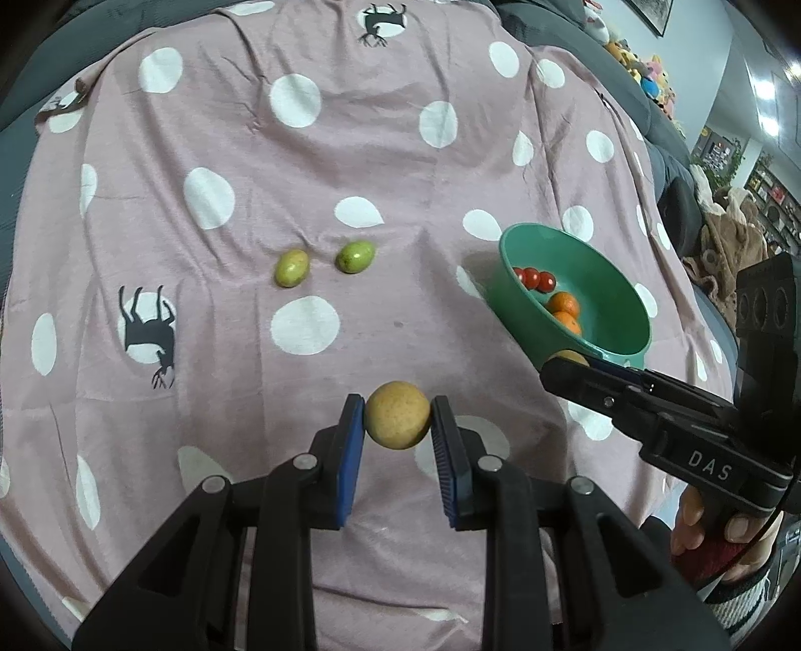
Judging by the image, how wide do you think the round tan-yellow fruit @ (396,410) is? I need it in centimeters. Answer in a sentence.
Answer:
The breadth of the round tan-yellow fruit @ (396,410) is about 2.3 cm.
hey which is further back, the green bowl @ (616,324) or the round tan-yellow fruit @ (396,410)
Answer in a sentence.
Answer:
Of the two, the green bowl @ (616,324) and the round tan-yellow fruit @ (396,410), the farther is the green bowl.
